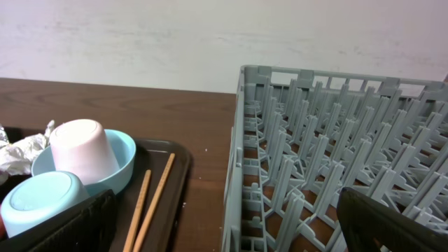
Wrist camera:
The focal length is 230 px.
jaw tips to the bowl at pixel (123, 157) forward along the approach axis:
210 mm.
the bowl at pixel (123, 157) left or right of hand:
Left.
